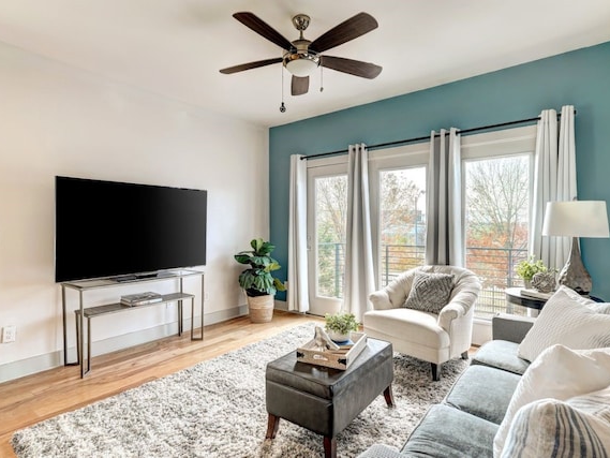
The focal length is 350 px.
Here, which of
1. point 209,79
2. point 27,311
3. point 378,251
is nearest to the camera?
point 27,311

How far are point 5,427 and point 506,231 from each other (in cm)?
429

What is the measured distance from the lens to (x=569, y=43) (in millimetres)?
2948

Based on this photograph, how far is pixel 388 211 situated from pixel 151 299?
2810mm

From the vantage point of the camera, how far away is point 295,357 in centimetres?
210

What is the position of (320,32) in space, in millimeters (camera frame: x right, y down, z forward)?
(115, -1526, 2726)

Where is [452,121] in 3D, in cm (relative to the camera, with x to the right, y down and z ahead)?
(155, -112, 370)

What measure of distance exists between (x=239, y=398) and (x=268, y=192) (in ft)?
10.9

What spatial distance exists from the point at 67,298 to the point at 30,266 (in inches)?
16.4

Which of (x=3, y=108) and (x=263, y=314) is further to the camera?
(x=263, y=314)

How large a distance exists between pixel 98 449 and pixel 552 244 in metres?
3.67

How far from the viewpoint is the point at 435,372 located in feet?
9.19

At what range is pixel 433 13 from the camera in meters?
2.48

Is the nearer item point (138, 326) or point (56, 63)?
point (56, 63)

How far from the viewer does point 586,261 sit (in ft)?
9.93

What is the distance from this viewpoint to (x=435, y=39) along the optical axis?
282 cm

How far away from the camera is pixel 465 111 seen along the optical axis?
3.62 metres

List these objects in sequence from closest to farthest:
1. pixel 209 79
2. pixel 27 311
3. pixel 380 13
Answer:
pixel 380 13 → pixel 27 311 → pixel 209 79

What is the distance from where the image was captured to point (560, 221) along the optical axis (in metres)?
2.62

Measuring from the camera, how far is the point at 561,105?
312cm

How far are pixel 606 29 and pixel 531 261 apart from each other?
6.17 feet

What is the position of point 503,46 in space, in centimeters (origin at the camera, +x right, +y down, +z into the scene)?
(166, -153, 296)

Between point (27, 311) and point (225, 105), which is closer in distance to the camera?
point (27, 311)
